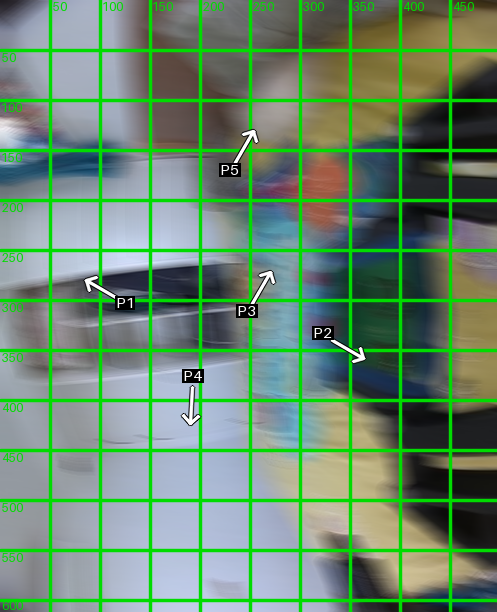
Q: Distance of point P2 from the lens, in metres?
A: 0.519 m
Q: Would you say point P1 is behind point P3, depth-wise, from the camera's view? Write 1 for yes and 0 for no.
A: 1
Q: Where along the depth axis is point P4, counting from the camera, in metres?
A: 2.487 m
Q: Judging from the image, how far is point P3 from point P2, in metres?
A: 0.503 m
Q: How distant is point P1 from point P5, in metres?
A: 1.712 m
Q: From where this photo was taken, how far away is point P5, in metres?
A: 0.520 m
